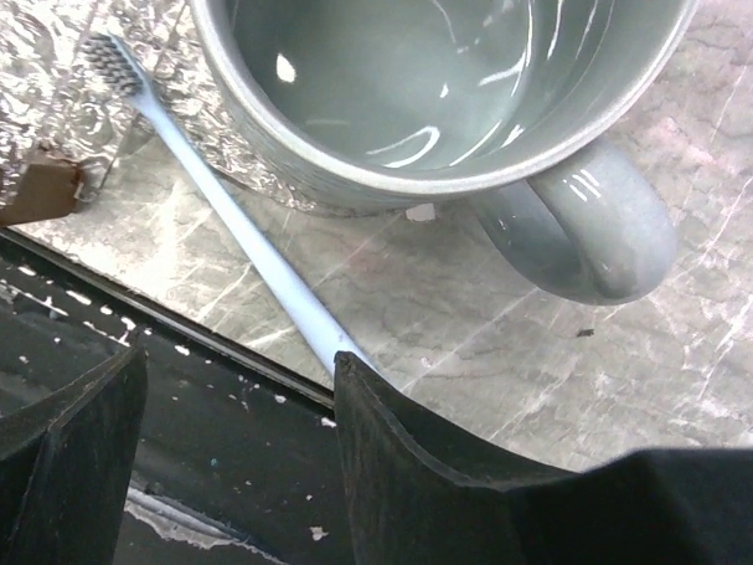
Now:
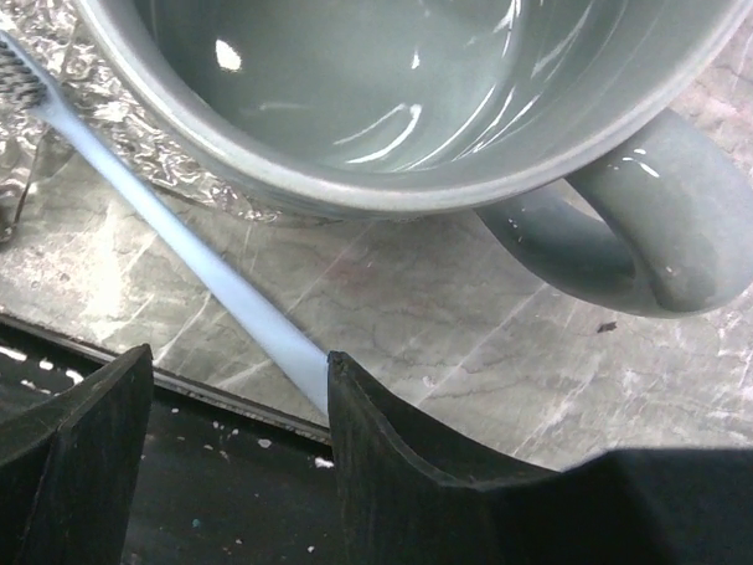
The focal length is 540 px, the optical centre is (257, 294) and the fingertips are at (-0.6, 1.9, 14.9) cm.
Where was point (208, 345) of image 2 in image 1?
[242, 309]
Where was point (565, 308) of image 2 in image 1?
[550, 312]
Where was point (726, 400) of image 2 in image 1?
[686, 410]
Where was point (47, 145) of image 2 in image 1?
[132, 129]
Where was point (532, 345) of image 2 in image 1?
[518, 341]
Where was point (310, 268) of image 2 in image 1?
[336, 253]
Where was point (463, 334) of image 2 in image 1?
[460, 324]
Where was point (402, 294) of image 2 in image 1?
[411, 284]
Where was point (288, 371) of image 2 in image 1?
[308, 339]
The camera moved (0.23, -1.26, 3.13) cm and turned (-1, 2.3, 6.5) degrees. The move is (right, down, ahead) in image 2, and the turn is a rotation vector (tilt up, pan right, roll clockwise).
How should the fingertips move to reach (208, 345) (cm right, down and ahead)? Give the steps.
Match in image 1: (242, 309)
Lens distortion: small
Corrected for the turn = (242, 309) rotated by (1, -2.3, -6.5) degrees = (222, 302)
Parallax in y = 302 - 345 = -43 px
Pixels from centre = 302 - 294 = 8 px
Depth = (focal length * move down - pixels from centre * move ahead) / parallax = (540 * (-1.26) - 8 * 3.13) / (-43) = (-680.4 - 25.04) / (-43) = -705.44 / (-43) = 16.4 cm
Right of the camera = (x - centre x) * depth / focal length = (208 - 257) * 16.4 / 540 = -1.5 cm
Down from the camera = (y - centre y) * depth / focal length = (345 - 294) * 16.4 / 540 = 1.5 cm
Offset = (right, down, depth) - fingertips = (-1.5, 1.5, 16.4) - (-0.6, 1.9, 14.9) = (-0.9, -0.4, 1.5) cm
Between the fingers? maybe
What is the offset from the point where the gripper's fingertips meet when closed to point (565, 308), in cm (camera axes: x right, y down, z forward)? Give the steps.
Match in image 1: (550, 312)
Lens distortion: small
Corrected for the turn = (550, 312) rotated by (1, -2.3, -6.5) degrees = (522, 271)
Parallax in x = 522 - 565 = -43 px
Pixels from centre = 522 - 257 = 265 px
Depth = (focal length * move right - pixels from centre * move ahead) / parallax = (540 * 0.23 - 265 * 3.13) / (-43) = (124.2 - 829.45) / (-43) = -705.25 / (-43) = 16.4 cm
Right of the camera = (x - centre x) * depth / focal length = (565 - 257) * 16.4 / 540 = 9.4 cm
Down from the camera = (y - centre y) * depth / focal length = (308 - 294) * 16.4 / 540 = 0.4 cm
Offset = (right, down, depth) - fingertips = (9.4, 0.4, 16.4) - (-0.6, 1.9, 14.9) = (10.0, -1.5, 1.5) cm
Between the fingers? no
